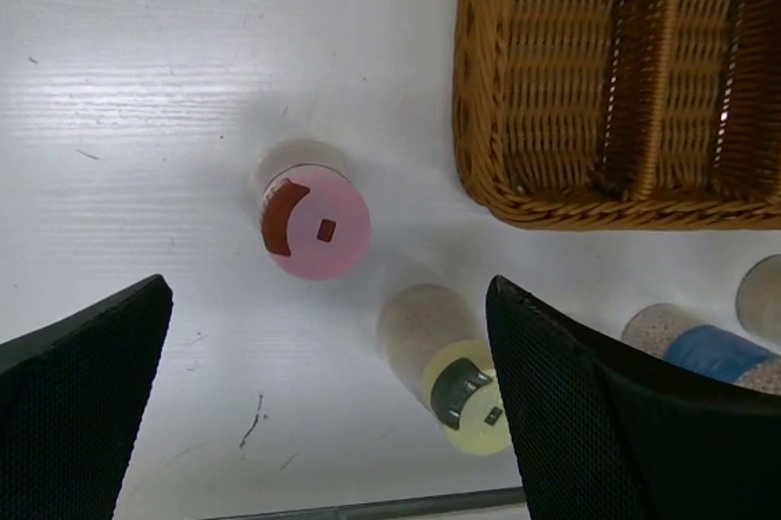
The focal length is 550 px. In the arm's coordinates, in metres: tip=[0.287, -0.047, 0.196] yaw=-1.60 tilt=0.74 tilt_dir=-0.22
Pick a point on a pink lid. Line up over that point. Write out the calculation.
Pink lid: pixel (314, 219)
Where the gripper would land: (299, 231)
Offset right in the picture: about 0.007 m
Offset up in the picture: about 0.005 m
Picture right, in the arm's axes = (cos(yaw), sin(yaw)) = (cos(-1.60), sin(-1.60)) = (-0.029, -1.000)
Picture up, in the arm's axes = (-sin(yaw), cos(yaw)) = (1.000, -0.029)
Move = offset right * picture right + offset up * picture up = 0.007 * (-0.029, -1.000) + 0.005 * (1.000, -0.029) = (0.005, -0.007) m
Target = tip + move = (0.287, -0.047) + (0.005, -0.007) = (0.292, -0.054) m
Length of the move = sqrt(0.005^2 + (-0.007)^2) = 0.009 m
Lined up already (within 0.02 m)? 0.009 < 0.02, so yes
